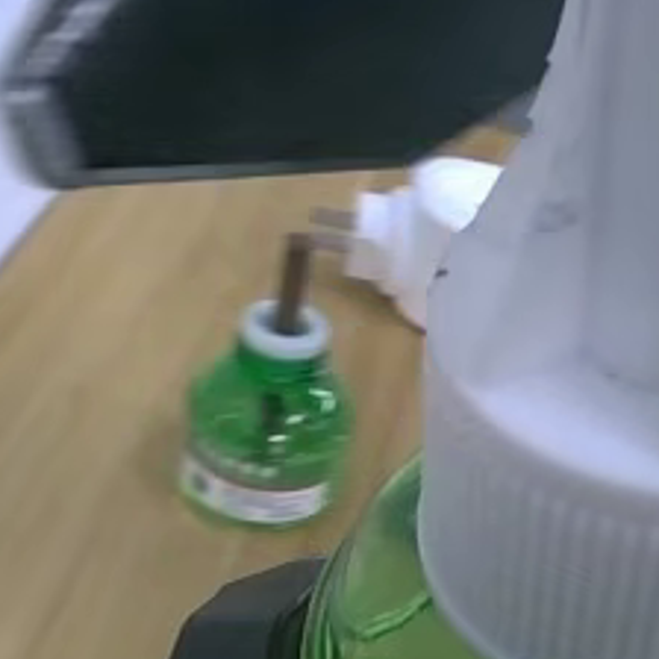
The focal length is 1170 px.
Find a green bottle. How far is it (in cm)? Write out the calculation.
Location: (272, 413)
Opposite edges: (208, 372), (342, 388)
Apparent size = √((342 - 208)² + (388 - 372)²) = 135 px
Real size ≈ 3.5 cm
Distance from the camera = focal length · real size / apparent size = 1170 · 3.5 / 135 = 30.3 cm
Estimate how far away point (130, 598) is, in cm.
29.6
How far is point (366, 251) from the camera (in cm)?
39.6
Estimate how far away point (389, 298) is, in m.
0.407
